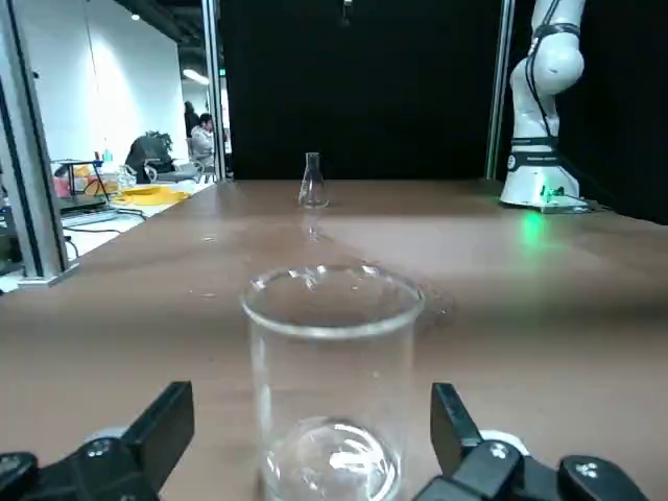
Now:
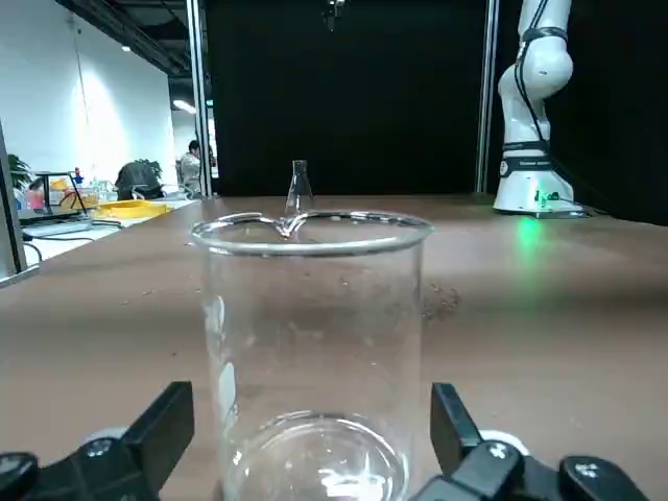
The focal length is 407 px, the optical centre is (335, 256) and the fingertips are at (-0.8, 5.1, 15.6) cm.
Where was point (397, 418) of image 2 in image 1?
[394, 426]
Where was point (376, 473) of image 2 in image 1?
[375, 467]
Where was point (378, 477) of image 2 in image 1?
[377, 471]
